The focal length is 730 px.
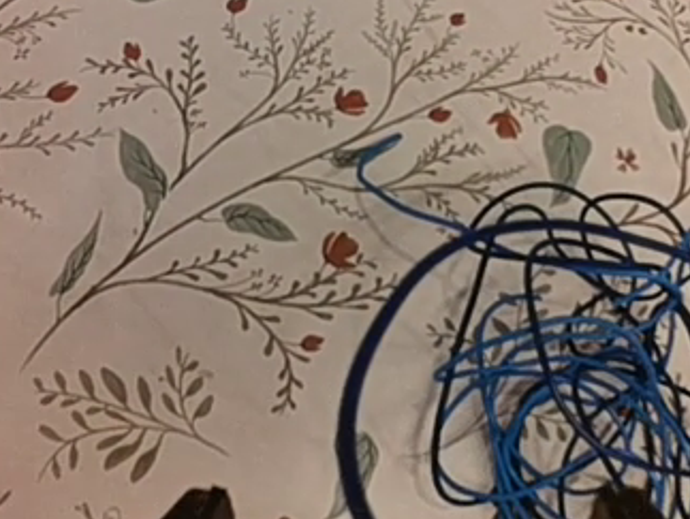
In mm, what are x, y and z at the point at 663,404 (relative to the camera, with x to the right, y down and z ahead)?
(103, 50, 221)

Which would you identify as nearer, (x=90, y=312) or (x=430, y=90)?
(x=90, y=312)

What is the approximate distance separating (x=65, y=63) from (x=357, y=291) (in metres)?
0.123

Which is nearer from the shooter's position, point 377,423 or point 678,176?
point 377,423

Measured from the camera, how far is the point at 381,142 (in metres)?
0.238

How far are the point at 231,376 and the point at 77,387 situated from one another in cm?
4.4

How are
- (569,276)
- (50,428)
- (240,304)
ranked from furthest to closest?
(569,276)
(240,304)
(50,428)

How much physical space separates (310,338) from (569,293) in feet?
0.284

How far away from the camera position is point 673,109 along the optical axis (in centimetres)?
26.8

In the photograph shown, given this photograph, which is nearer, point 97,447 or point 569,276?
point 97,447

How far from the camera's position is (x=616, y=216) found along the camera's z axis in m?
0.246

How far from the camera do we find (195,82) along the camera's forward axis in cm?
23.3

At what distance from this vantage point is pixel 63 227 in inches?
8.23

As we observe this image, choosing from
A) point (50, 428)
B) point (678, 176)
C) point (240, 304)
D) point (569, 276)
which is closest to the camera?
point (50, 428)

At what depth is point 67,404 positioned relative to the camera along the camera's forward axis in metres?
0.193

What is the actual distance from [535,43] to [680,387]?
0.140 m

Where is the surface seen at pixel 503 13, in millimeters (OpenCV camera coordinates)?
(61, -95, 267)

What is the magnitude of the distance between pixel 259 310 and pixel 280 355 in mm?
15

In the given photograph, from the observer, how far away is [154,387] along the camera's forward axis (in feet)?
0.656

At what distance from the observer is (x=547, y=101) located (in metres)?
0.256

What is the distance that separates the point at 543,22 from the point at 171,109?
0.486ft

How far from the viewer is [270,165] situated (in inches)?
8.98

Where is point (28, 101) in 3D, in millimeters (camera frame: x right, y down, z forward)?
(-104, -49, 220)
